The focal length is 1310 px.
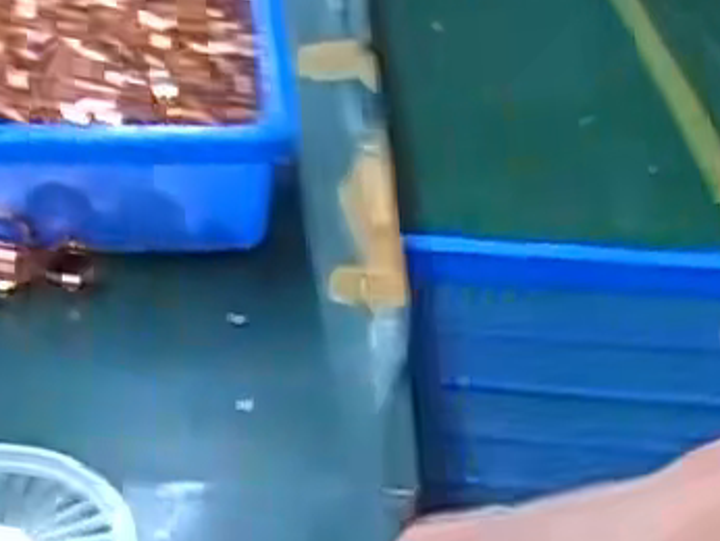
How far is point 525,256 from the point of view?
3.686 ft

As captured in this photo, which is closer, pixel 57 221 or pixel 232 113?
pixel 57 221

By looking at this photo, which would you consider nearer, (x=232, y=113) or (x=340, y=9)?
(x=232, y=113)

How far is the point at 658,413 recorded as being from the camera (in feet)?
3.977

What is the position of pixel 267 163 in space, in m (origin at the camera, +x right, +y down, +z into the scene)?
(-0.035, -0.041, 0.492)

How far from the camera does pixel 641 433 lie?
1.225 metres

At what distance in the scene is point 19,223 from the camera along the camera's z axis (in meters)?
0.507

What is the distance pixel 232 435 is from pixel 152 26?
241 millimetres

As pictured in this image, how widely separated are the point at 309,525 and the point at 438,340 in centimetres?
71.5

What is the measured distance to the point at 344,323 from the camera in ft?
1.650

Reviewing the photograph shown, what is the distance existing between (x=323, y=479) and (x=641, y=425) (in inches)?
32.85

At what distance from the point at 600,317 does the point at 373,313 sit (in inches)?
25.71

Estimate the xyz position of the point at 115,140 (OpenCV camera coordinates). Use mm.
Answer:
(-91, -49, 482)

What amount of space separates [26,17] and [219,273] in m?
0.178

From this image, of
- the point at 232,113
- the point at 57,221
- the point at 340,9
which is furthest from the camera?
the point at 340,9

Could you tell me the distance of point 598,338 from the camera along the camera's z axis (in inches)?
44.73

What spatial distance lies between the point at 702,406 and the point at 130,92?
31.27 inches

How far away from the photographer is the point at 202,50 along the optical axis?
593mm

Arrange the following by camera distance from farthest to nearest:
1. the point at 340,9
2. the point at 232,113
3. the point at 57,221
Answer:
the point at 340,9
the point at 232,113
the point at 57,221

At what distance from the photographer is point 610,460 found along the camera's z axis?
4.065 ft

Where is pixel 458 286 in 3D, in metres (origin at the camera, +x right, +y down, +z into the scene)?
(0.083, 0.013, 1.109)

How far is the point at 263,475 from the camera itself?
0.432m
